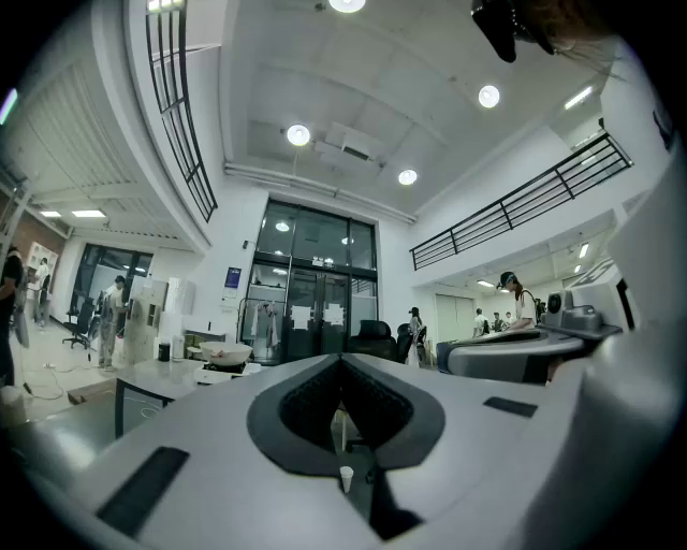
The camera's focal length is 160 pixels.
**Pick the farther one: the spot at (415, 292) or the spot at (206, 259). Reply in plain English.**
When the spot at (415, 292) and the spot at (206, 259) are compared by camera distance, the farther is the spot at (415, 292).

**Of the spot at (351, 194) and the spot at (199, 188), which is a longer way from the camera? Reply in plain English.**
Of the spot at (351, 194) and the spot at (199, 188), the one with the larger depth is the spot at (351, 194).

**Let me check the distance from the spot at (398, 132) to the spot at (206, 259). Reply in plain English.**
distance from the spot at (398, 132) to the spot at (206, 259) is roughly 17.3ft

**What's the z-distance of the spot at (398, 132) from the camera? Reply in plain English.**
By my estimate, the spot at (398, 132) is 10.0ft from the camera.

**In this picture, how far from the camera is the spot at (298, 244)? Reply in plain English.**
Looking through the camera, the spot at (298, 244) is about 13.2ft away.

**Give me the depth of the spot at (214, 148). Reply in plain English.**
The spot at (214, 148) sits 7.8ft from the camera.

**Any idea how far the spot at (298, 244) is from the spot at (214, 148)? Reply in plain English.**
The vector from the spot at (298, 244) to the spot at (214, 148) has a length of 9.9ft.

